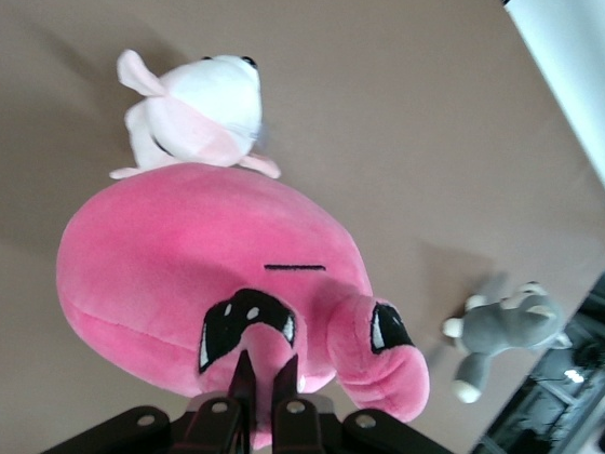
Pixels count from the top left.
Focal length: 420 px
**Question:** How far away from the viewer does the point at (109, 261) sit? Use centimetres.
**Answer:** 19.6cm.

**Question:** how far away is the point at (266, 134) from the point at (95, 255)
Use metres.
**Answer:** 0.381m.

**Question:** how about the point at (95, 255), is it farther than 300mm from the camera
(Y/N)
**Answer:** N.

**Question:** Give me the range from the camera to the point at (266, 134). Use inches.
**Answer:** 21.7in.

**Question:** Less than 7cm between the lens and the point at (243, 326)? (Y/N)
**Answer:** N.

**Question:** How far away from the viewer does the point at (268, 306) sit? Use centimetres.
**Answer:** 16.9cm.

